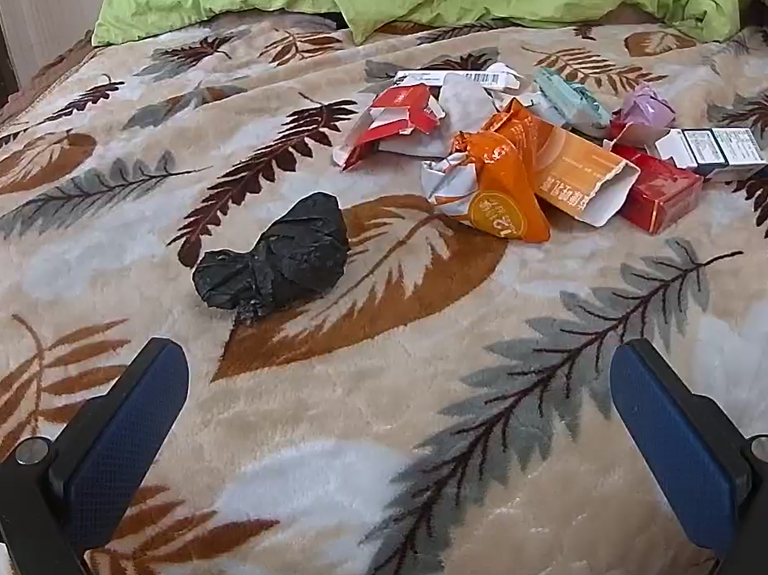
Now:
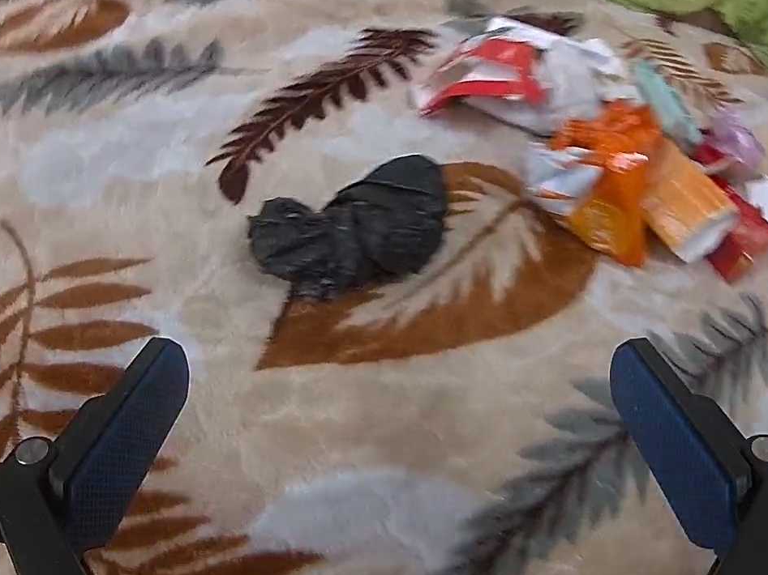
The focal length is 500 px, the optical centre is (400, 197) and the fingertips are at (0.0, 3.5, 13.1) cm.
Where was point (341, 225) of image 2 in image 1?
[257, 256]
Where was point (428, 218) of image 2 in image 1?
[325, 236]
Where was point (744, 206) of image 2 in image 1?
[655, 162]
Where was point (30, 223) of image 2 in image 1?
[35, 312]
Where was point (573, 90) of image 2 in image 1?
[469, 112]
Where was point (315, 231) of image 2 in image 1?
[238, 265]
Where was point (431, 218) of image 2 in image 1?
[327, 236]
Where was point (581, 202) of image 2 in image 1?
[472, 198]
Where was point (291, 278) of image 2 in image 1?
[230, 306]
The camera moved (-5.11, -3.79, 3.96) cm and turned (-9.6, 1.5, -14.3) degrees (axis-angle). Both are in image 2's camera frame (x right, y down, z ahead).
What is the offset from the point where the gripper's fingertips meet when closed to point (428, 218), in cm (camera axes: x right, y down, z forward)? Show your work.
Same point in image 1: (325, 236)
Lens distortion: small
Without the rotation = (325, 236) rotated by (9.6, -1.5, 14.3) degrees = (314, 131)
Shift in x = 314 − 428 = -114 px
Pixels from centre = 314 − 400 = -86 px
Depth = (focal length × move right − pixels from centre × move ahead) / shift = (500 × (-5.11) − (-86) × 3.96) / (-114) = (-2555 − (-340.56)) / (-114) = -2214.44 / (-114) = 19.4 cm
Right of the camera = (x − centre x) × depth / focal length = (428 − 400) × 19.4 / 500 = 1.1 cm
Down from the camera = (y − centre y) × depth / focal length = (218 − 197) × 19.4 / 500 = 0.8 cm
From the fingertips = (right, down, depth) − fingertips = (1.1, 0.8, 19.4) − (0.0, 3.5, 13.1) = (1.1, -2.7, 6.3) cm
Between the fingers? no
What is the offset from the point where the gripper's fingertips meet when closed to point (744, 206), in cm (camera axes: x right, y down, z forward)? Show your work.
Same point in image 1: (655, 162)
Lens distortion: too large to triangulate
Depth ≈ 26.7 cm
Right of the camera ≈ 22.2 cm
Down from the camera ≈ 0.6 cm
From the fingertips = (right, down, depth) − fingertips = (22.2, 0.6, 26.7) − (0.0, 3.5, 13.1) = (22.2, -2.9, 13.6) cm
Between the fingers? no
